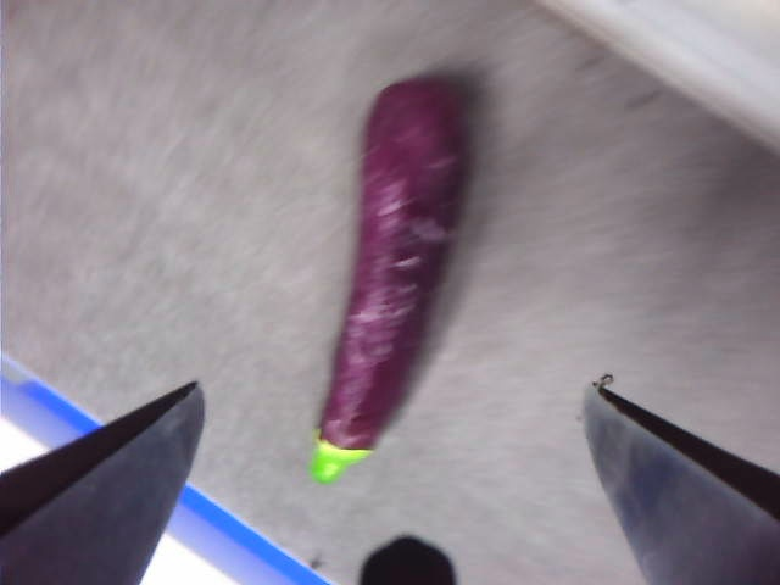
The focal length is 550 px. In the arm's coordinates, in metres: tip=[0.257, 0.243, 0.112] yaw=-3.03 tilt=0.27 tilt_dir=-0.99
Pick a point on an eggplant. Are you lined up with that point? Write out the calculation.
Eggplant: pixel (396, 274)
Going straight down, the gripper lands at: (423, 331)
Gap right in the image: about -0.008 m
Gap up in the image: about 0.023 m
Image right, in the arm's axes = (cos(yaw), sin(yaw)) = (cos(-3.03), sin(-3.03)) = (-0.994, -0.111)
Image up, in the arm's axes = (-sin(yaw), cos(yaw)) = (0.111, -0.994)
Move = gap right * image right + gap up * image up = -0.008 * (-0.994, -0.111) + 0.023 * (0.111, -0.994) = (0.011, -0.022) m
Goal = tip + move = (0.257, 0.243) + (0.011, -0.022) = (0.268, 0.221) m
Length of the move = sqrt(0.011^2 + (-0.022)^2) = 0.025 m
Lined up (within 0.02 m)? 0.025 >= 0.02, so no
